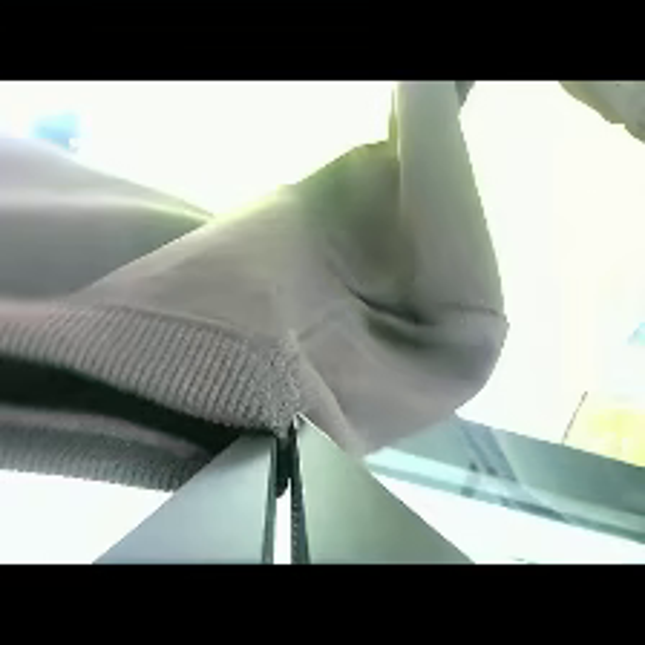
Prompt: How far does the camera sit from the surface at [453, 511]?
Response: 52cm

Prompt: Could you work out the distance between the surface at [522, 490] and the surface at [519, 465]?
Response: 2cm

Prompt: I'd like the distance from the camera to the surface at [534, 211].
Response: 49cm

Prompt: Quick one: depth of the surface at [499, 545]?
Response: 53cm

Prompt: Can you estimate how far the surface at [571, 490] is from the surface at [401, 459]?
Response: 15cm

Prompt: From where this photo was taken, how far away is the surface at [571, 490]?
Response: 54cm

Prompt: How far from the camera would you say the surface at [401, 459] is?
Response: 51cm

